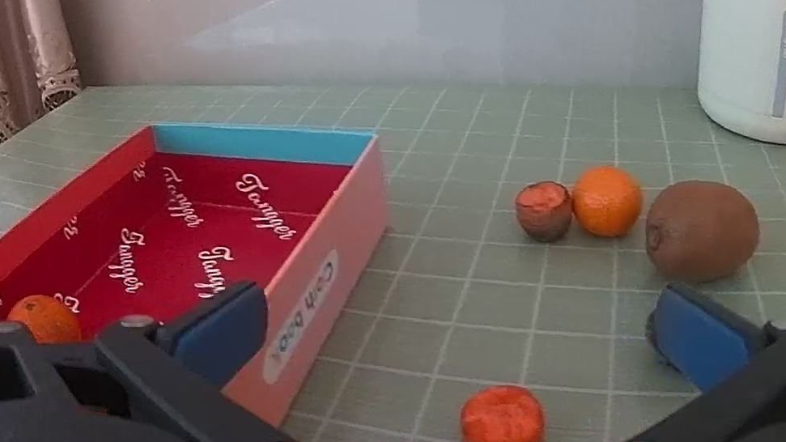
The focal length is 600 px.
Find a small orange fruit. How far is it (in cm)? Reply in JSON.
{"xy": [502, 419], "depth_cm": 19.6}
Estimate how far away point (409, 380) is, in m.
0.24
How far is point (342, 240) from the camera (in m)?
0.28
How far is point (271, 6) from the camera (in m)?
0.60
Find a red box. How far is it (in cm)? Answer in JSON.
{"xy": [219, 235], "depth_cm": 34.5}
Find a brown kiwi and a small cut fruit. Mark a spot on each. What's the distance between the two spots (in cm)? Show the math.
Brown kiwi: at (701, 231), depth ≈ 26.5 cm
Small cut fruit: at (543, 212), depth ≈ 31.5 cm
Difference in the image plane ≈ 7.0 cm
Depth difference = 31.5 - 26.5 = 5.0 cm
Distance = √(difference in the image plane² + depth difference²) = √(7.0² + 5.0²) = 8.6 cm
